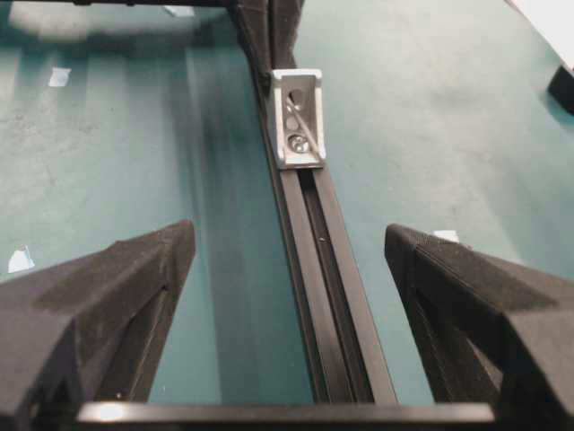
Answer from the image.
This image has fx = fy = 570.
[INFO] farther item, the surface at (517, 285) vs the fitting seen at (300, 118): fitting seen at (300, 118)
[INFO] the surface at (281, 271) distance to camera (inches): 9.2
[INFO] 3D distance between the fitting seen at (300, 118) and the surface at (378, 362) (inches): 4.2
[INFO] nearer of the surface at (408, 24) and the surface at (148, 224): surface at (148, 224)
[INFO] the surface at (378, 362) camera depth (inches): 6.8
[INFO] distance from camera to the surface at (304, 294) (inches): 7.5
